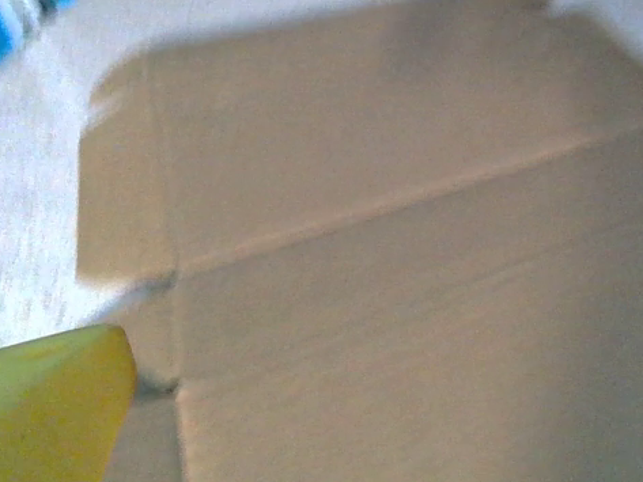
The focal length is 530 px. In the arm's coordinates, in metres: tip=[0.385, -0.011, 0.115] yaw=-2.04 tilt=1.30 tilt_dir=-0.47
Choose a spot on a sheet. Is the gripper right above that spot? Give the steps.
Sheet: pixel (415, 234)
Going straight down, the gripper lands: below the image
Gap right in the image ≈ 0.010 m
Gap up in the image ≈ 0.118 m
Image right, in the arm's axes = (cos(yaw), sin(yaw)) = (cos(-2.04), sin(-2.04)) = (-0.452, -0.892)
Image up, in the arm's axes = (-sin(yaw), cos(yaw)) = (0.892, -0.452)
Move = gap right × image right + gap up × image up = 0.010 × (-0.452, -0.892) + 0.118 × (0.892, -0.452) = (0.101, -0.062) m
Target = tip + move = (0.385, -0.011) + (0.101, -0.062) = (0.486, -0.073) m
Distance to move = √(0.101² + (-0.062)²) = 0.119 m
Lined up (within 0.02 m)? 0.119 ≥ 0.02, so no
